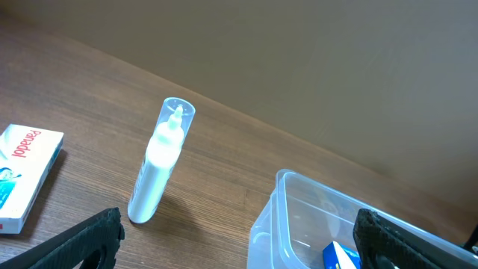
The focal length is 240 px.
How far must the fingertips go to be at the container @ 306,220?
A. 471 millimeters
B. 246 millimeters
B.

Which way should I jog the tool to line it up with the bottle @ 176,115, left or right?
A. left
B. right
A.

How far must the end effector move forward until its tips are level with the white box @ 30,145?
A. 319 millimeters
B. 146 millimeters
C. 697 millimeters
B.

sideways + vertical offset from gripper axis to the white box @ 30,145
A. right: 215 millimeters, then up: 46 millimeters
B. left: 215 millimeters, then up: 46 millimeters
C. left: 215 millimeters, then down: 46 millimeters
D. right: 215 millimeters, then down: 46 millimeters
C.

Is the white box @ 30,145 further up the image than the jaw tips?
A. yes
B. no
A.

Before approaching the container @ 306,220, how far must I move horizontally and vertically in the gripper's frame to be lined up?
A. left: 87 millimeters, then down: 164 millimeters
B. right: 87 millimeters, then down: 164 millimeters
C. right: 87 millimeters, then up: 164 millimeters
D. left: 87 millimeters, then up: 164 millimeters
B.

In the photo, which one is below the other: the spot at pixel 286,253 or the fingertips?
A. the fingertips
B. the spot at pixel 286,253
B.

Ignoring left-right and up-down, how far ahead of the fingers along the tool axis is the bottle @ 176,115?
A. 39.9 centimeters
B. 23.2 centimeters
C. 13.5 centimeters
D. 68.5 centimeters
C.

